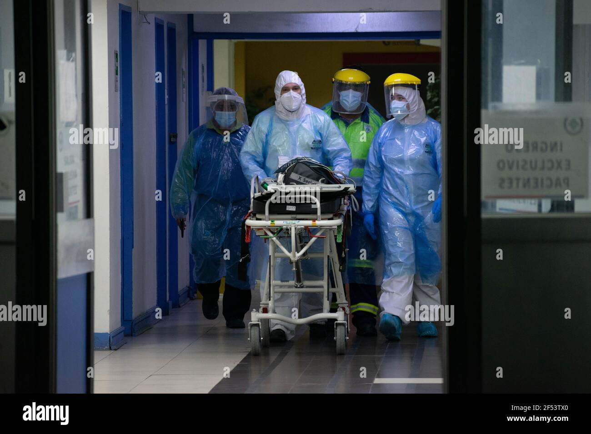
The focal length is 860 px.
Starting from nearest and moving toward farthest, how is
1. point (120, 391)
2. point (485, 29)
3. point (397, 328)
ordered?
point (485, 29) → point (120, 391) → point (397, 328)

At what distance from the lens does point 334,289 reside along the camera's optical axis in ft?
16.2

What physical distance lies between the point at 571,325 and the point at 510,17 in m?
1.05

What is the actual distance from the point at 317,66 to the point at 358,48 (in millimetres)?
635

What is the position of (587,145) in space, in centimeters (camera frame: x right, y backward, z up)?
(96, -282, 24)

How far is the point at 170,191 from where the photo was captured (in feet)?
18.8

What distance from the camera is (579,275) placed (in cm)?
288

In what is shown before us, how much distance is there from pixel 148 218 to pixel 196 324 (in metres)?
0.79

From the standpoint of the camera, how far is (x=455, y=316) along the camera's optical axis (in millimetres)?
2793

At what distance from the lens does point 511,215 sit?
2.82 metres

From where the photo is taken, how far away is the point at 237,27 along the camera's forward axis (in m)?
6.54

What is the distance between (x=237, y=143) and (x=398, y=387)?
88.4 inches

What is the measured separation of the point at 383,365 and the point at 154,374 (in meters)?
1.20

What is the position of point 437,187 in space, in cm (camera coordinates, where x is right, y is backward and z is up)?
(87, -524, 18)

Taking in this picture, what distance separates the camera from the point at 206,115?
718 cm

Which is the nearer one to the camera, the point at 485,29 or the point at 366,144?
the point at 485,29

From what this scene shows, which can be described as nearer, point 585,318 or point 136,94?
point 585,318

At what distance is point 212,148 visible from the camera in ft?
18.4

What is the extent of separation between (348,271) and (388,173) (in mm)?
674

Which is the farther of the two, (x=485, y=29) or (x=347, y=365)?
(x=347, y=365)

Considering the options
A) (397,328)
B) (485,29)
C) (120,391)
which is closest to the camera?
(485,29)

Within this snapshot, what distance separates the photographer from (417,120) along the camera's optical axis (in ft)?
17.4

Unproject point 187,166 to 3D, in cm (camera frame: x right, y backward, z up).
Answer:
(-71, -564, 33)
